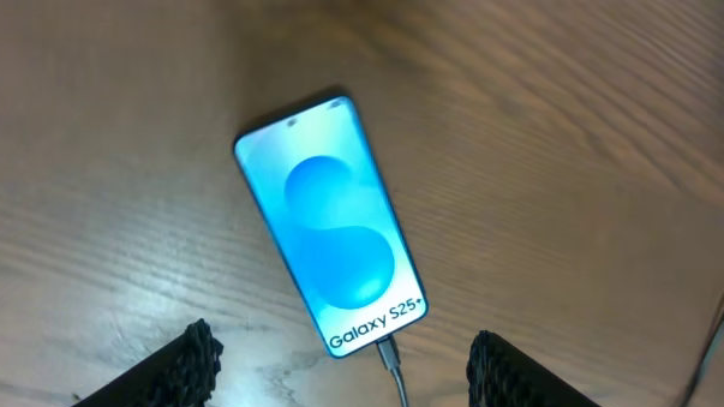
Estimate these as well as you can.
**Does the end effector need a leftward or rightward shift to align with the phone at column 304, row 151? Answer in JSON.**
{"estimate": "left"}

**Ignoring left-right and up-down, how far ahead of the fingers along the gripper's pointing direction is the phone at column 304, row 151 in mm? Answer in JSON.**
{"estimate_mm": 150}

